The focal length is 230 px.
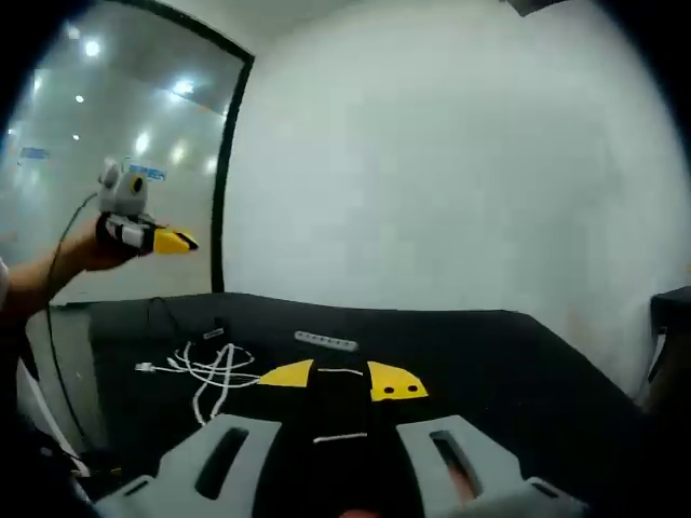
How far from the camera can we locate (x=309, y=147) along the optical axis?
79.2 cm

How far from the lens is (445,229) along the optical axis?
58.3cm

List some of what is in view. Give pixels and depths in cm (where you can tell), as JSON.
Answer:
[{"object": "small pale bar", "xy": [326, 341], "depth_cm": 36.9}, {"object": "glass partition", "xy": [173, 124]}, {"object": "black table", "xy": [486, 356], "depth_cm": 26.5}]

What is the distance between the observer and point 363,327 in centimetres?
48.0

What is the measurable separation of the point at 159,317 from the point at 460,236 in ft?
2.727

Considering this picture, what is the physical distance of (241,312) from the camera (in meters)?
0.592

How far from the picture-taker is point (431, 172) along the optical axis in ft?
1.959

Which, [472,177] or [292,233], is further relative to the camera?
[292,233]

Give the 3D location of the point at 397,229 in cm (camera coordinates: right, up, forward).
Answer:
(15.8, 8.2, 64.7)

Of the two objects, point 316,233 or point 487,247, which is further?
point 316,233

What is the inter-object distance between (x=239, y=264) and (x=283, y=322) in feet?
1.867

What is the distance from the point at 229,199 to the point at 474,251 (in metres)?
1.067

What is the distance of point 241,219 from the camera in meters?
0.959

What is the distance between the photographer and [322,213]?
0.765 metres

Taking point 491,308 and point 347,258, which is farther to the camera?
point 347,258

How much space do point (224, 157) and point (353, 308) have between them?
101.7 centimetres

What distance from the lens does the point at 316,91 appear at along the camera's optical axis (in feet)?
2.574

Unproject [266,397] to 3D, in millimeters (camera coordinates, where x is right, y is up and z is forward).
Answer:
(-29, -52, 70)
